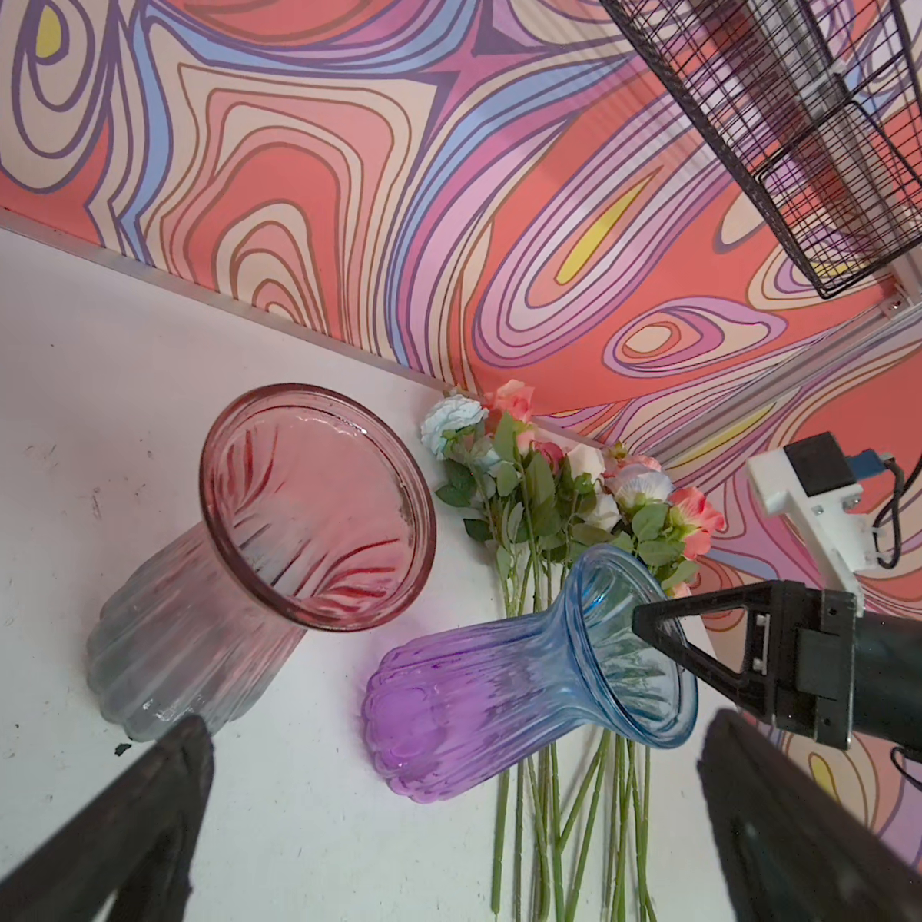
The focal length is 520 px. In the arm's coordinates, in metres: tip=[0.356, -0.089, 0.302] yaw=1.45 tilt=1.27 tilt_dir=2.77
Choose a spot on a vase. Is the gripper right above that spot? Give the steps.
Vase: pixel (205, 609)
Where the gripper would land: (98, 873)
Offset right in the image ≈ -0.018 m, after correcting for the viewing angle (in raw pixels, the point is right of the landing spot)
Offset up in the image ≈ 0.074 m
Image right, in the arm's axes = (cos(yaw), sin(yaw)) = (cos(1.45), sin(1.45)) = (0.121, 0.993)
Image up, in the arm's axes = (-sin(yaw), cos(yaw)) = (-0.993, 0.121)
Move = offset right × image right + offset up × image up = -0.018 × (0.121, 0.993) + 0.074 × (-0.993, 0.121) = (-0.076, -0.009) m
Goal = tip + move = (0.356, -0.089) + (-0.076, -0.009) = (0.280, -0.098) m
Length of the move = √((-0.076)² + (-0.009)²) = 0.077 m
Lined up (within 0.02 m)? 0.077 ≥ 0.02, so no
